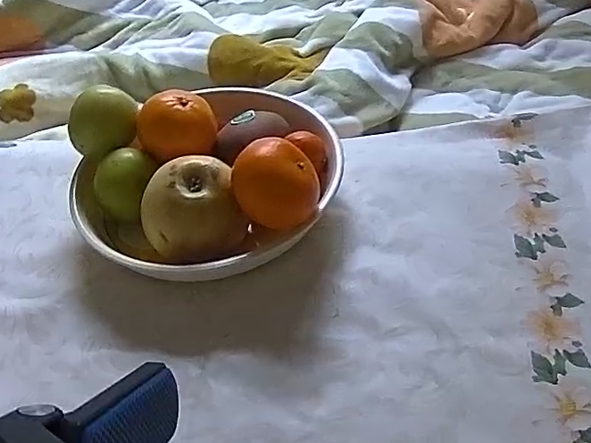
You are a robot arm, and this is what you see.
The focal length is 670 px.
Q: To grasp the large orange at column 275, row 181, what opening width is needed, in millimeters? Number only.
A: 49
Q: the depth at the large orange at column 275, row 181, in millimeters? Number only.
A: 386
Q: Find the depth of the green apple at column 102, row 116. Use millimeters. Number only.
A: 429
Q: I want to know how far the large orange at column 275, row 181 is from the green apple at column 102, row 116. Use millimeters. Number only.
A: 145
